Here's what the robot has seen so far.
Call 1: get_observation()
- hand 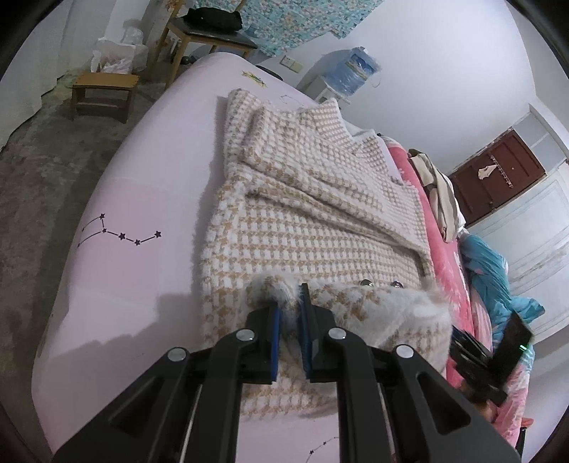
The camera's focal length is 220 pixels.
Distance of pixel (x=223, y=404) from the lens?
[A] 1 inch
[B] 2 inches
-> [B]
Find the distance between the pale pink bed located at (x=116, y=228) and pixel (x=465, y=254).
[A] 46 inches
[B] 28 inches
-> [A]
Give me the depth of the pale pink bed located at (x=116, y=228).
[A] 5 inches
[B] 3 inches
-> [A]
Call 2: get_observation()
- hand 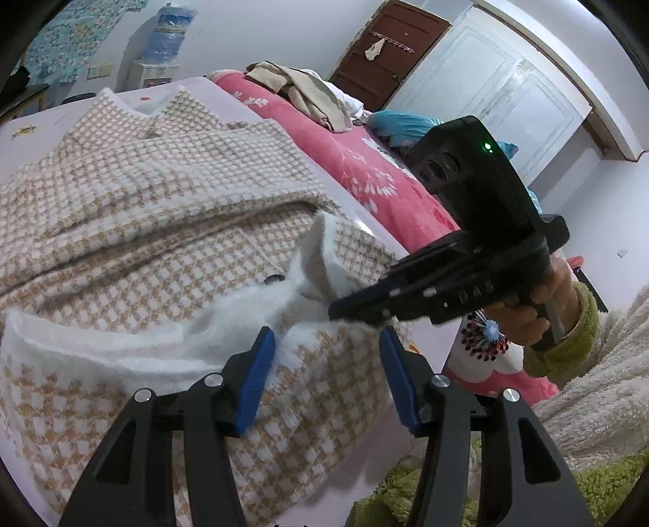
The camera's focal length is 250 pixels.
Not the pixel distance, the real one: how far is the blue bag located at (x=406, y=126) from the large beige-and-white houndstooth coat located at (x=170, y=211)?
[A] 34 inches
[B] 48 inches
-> [A]
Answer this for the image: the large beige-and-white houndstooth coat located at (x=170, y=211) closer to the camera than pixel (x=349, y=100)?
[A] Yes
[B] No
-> [A]
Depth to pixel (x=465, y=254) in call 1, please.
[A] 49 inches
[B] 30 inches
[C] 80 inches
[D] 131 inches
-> [B]
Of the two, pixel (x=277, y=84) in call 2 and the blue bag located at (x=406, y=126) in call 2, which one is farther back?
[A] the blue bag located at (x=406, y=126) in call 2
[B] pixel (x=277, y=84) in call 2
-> [A]
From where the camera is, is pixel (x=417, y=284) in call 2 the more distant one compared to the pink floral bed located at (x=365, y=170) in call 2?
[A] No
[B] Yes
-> [A]
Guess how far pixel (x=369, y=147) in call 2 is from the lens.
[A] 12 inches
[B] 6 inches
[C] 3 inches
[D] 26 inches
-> [D]
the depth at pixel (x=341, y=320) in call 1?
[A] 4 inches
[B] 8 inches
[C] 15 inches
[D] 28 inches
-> [A]
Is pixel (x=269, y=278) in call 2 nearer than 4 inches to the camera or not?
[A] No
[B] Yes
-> [A]
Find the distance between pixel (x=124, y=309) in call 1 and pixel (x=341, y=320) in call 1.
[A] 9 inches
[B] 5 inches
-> [B]
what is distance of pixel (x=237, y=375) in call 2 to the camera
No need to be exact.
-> 3 inches
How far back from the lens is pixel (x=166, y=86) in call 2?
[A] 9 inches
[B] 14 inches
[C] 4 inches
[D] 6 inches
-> [B]
